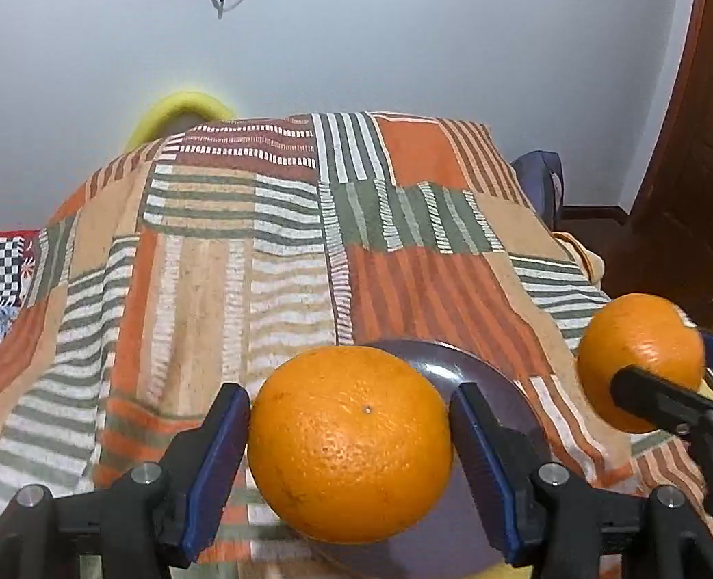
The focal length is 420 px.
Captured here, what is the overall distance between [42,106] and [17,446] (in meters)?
1.169

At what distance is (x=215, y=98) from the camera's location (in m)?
1.100

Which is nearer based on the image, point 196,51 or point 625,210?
point 196,51

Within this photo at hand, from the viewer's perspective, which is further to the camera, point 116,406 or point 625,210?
point 625,210

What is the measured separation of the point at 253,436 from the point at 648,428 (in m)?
0.158

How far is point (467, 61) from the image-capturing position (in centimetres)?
125.6

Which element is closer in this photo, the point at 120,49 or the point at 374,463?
the point at 374,463

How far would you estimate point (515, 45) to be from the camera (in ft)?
4.126

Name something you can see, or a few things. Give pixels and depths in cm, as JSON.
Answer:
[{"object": "striped patchwork blanket", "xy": [249, 267], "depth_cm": 39.8}, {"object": "purple plate", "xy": [444, 534], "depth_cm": 23.1}]

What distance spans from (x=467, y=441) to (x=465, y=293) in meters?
0.332

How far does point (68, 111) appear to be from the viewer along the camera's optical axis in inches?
37.20

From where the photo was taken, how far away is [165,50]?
956 millimetres

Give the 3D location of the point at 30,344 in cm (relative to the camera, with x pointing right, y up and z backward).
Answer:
(-33.5, -5.8, -33.5)

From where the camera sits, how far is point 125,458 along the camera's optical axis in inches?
9.20

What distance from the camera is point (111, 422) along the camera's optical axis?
23.0cm

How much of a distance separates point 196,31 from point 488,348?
112.4 centimetres

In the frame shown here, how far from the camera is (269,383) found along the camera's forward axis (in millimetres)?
119

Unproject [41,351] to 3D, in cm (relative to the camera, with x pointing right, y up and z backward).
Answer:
(-30.6, -6.1, -32.2)
